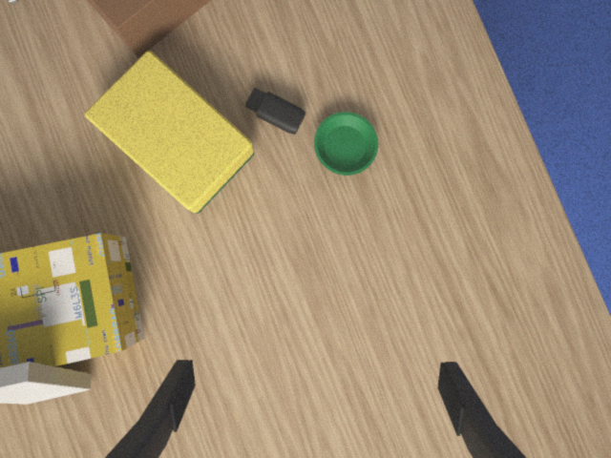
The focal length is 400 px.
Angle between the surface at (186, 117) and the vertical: 90°
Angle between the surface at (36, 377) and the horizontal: 89°
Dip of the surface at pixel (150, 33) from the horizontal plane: 90°
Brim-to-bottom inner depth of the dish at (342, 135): 7 mm
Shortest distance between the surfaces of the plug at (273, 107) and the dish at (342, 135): 15 mm
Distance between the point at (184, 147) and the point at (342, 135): 130 mm
